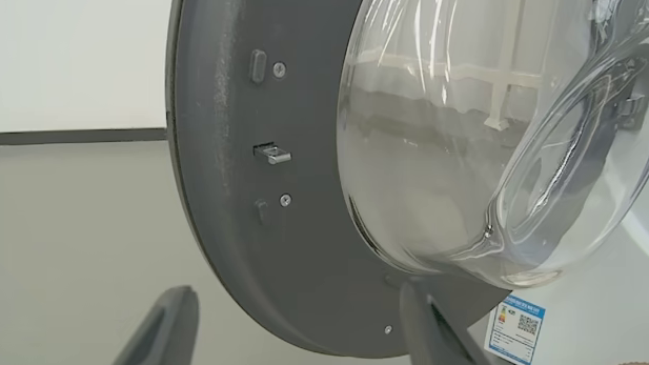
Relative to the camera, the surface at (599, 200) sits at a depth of 37.6 cm.
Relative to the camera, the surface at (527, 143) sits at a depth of 30.5 cm.
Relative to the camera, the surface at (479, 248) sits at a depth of 31.6 cm.
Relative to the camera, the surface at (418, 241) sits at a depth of 33.1 cm.
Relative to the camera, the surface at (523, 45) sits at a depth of 29.7 cm.
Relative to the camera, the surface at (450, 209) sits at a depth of 30.7 cm.
